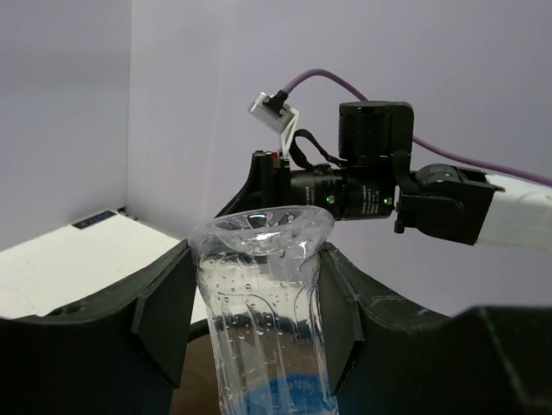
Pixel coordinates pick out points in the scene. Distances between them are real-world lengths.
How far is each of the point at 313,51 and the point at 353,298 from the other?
631 millimetres

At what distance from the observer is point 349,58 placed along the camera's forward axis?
2.006 feet

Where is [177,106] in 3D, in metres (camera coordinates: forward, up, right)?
(0.779, 0.231, -0.225)

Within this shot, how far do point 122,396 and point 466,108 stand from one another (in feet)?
2.074

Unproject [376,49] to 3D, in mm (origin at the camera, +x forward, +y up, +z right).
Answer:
(590, 272, 174)

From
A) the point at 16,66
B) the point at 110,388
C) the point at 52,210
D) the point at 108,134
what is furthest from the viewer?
the point at 108,134

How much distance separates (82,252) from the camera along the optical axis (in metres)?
0.700

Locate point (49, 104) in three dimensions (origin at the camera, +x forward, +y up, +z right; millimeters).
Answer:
(650, 199, -440)

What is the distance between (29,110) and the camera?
620mm

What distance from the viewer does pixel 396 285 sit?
71.4 cm

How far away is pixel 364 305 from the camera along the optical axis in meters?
0.078

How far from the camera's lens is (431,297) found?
2.277 feet

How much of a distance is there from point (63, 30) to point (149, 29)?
180 mm

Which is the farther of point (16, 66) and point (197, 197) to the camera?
point (197, 197)

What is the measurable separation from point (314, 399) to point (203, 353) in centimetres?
14.0

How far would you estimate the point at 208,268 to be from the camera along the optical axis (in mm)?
135

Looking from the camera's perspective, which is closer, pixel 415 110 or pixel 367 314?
pixel 367 314

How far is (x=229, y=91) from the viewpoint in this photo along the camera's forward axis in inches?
28.38

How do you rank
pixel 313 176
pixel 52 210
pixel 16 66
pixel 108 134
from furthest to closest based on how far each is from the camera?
pixel 108 134 > pixel 52 210 > pixel 16 66 > pixel 313 176

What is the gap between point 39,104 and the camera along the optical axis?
0.634 metres

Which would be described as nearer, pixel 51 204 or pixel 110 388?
pixel 110 388

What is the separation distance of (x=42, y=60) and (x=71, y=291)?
42.3 cm

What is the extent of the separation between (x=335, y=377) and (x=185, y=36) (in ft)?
2.536
